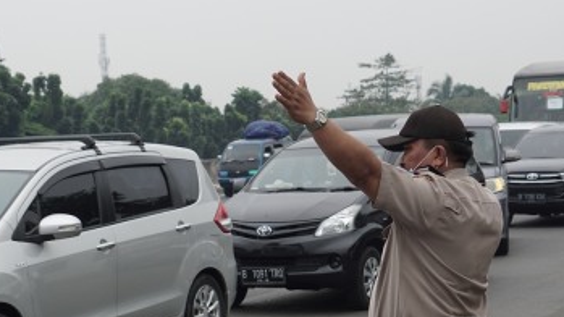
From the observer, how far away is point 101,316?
957 centimetres

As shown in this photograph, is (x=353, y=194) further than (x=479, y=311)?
Yes

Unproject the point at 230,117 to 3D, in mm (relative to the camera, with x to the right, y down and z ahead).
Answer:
(-3081, -2454, 77260)

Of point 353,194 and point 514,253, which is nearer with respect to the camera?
point 353,194

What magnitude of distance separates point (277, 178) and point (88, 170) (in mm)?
4619

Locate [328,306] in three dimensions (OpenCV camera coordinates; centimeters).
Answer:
(50, 157, 1381)

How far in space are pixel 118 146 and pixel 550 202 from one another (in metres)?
14.3

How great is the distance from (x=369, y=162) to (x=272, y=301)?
34.2 ft

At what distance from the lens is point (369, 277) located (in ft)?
43.5

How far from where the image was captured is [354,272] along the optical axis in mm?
12918

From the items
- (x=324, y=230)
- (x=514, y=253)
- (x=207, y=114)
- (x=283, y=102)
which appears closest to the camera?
(x=283, y=102)

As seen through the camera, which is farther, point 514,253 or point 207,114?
point 207,114

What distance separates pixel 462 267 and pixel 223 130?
72.6 meters

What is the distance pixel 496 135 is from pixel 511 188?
514cm

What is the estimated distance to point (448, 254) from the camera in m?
4.38

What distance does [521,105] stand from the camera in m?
37.1

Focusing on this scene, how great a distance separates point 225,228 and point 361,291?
237 centimetres

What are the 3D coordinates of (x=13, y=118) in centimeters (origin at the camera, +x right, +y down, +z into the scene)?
(-1191, -177, 5712)

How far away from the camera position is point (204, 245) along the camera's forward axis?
10.8 meters

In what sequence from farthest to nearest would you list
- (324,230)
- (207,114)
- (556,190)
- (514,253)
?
(207,114)
(556,190)
(514,253)
(324,230)

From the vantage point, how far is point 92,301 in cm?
948

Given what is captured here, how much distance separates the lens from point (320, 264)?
1289 cm

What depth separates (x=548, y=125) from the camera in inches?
1015
